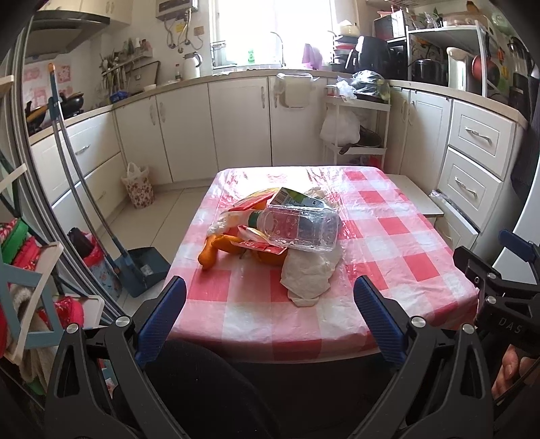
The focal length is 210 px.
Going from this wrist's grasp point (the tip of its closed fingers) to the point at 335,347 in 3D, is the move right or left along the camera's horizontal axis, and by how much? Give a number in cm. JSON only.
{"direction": "right", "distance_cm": 7.6}

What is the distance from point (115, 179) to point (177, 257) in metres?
1.304

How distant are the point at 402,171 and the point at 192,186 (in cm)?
140.5

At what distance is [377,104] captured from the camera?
900 millimetres

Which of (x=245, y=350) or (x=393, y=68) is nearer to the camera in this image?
(x=245, y=350)

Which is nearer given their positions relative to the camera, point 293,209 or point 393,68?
point 293,209

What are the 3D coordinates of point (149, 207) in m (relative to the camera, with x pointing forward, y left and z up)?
(1.291, 0.845, 0.082)

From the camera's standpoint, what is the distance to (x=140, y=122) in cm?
111.4

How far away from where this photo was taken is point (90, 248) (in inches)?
22.88

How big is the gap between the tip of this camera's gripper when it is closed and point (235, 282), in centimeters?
15.9

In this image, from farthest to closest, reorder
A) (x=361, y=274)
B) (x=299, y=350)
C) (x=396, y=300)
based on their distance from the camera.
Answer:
(x=361, y=274), (x=396, y=300), (x=299, y=350)

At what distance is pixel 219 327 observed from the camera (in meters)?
0.213

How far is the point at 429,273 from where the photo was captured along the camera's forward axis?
0.822ft

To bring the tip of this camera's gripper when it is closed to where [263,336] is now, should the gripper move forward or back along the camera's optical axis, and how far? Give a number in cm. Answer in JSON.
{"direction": "forward", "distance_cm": 7.5}

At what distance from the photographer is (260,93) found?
3.575ft

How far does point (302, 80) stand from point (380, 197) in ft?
2.832

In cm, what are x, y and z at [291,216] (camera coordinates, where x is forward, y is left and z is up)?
(29.9, -3.2, 0.4)

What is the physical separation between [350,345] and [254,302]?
130mm

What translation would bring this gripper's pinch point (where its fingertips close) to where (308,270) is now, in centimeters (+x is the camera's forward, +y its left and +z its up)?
(13.0, -5.2, -3.1)

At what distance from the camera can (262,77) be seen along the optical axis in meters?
1.031

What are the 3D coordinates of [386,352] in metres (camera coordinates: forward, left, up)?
(0.064, -0.050, -0.056)

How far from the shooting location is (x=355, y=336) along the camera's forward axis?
19.7 centimetres

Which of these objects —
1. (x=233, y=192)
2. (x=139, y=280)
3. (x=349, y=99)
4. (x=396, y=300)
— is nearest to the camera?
(x=396, y=300)

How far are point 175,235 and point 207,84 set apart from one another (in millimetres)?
919

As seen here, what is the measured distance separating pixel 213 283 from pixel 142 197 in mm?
1303

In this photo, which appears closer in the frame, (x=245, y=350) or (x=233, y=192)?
(x=245, y=350)

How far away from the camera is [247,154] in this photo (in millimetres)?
1330
